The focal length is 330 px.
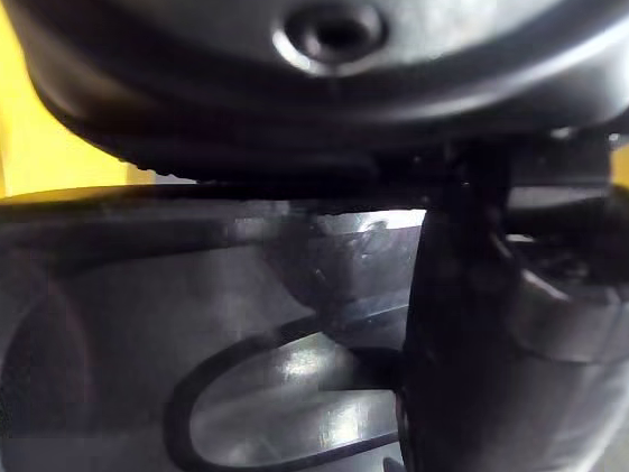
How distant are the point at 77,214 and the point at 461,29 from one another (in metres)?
0.081

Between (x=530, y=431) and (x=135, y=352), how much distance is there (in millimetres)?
90

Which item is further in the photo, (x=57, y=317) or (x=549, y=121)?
(x=57, y=317)

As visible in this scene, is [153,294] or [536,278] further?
[153,294]

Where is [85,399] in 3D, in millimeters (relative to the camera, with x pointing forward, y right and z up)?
(83, -56, -41)

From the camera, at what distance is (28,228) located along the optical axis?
0.245 feet

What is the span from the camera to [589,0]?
0.039 metres

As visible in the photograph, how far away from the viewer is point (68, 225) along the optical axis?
76 mm

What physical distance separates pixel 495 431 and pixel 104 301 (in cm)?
9.0

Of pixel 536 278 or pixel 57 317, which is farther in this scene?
pixel 57 317

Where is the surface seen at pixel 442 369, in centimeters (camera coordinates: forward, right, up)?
(7.1, 2.8, -3.0)

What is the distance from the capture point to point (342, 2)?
0.134 ft

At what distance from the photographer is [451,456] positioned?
0.071 meters

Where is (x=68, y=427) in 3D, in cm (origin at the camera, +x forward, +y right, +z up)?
(8.3, -6.1, -4.8)

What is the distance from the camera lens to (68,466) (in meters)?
0.084

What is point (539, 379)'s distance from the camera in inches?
2.05

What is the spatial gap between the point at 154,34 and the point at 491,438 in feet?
0.287

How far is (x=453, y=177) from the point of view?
0.065 m

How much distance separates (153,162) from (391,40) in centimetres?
4.7

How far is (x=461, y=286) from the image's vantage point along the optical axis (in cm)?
6.2
